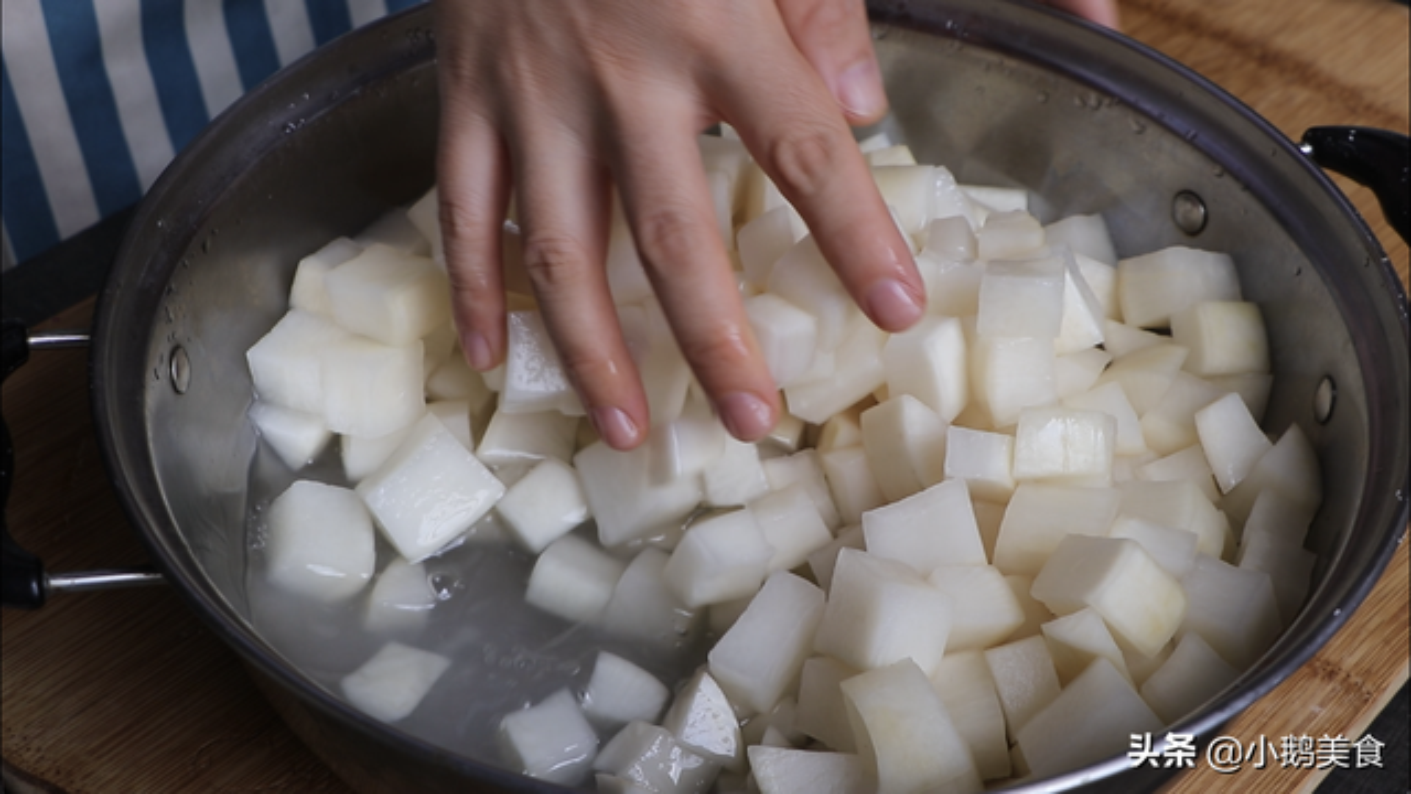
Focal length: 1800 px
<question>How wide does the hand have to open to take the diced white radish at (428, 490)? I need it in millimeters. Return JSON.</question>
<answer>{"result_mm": 28}</answer>
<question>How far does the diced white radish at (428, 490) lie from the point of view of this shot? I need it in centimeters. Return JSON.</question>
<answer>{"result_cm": 42.4}</answer>
